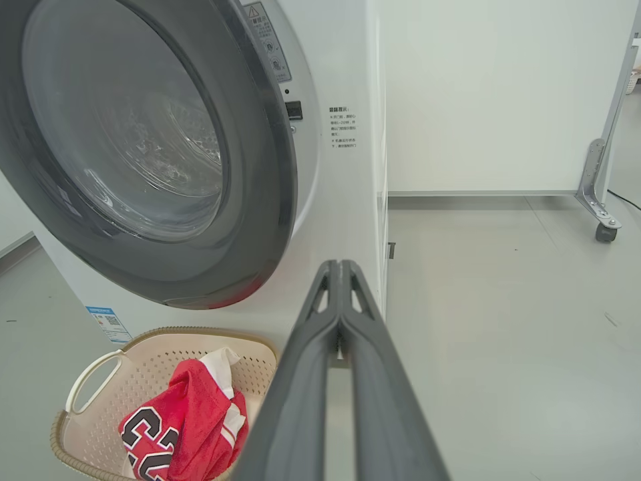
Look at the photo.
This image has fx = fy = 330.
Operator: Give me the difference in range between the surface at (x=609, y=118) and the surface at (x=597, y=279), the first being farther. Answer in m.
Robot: The surface at (x=609, y=118) sits 0.13 m further back.
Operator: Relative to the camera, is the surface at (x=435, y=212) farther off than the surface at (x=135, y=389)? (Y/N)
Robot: Y
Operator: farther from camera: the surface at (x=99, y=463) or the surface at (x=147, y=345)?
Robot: The surface at (x=147, y=345) sits farther back.
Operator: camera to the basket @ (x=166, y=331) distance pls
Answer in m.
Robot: That's 0.54 m.
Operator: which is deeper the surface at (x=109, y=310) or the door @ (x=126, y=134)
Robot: The surface at (x=109, y=310) is the more distant one.
